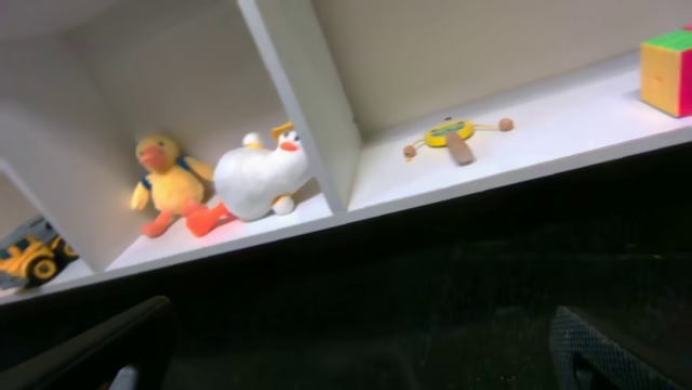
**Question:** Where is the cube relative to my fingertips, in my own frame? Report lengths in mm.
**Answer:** 231 right, 47 up and 209 forward

